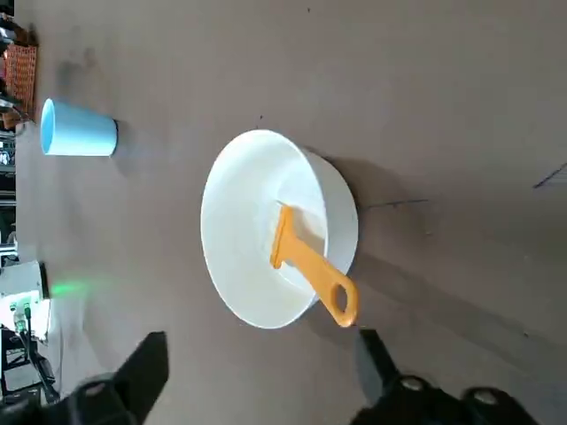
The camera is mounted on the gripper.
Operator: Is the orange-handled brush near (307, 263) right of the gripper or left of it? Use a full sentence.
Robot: From the hand's current position, the orange-handled brush near (307, 263) is to the right.
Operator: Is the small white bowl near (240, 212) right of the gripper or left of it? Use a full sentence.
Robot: From the hand's current position, the small white bowl near (240, 212) is to the left.
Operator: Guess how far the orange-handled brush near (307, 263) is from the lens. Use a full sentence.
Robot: In camera coordinates, the orange-handled brush near (307, 263) has a depth of 17.8 centimeters.
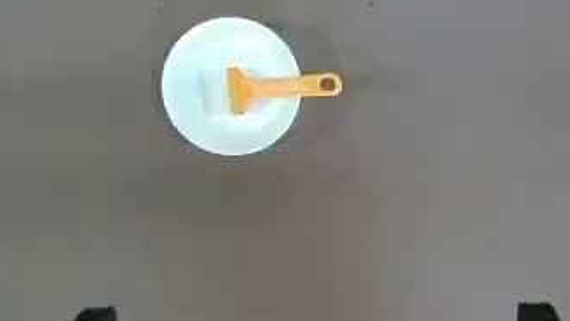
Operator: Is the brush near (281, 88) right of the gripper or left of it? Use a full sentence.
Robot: From the hand's current position, the brush near (281, 88) is to the left.
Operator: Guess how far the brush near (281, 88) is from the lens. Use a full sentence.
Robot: In camera coordinates, the brush near (281, 88) has a depth of 58.6 centimeters.
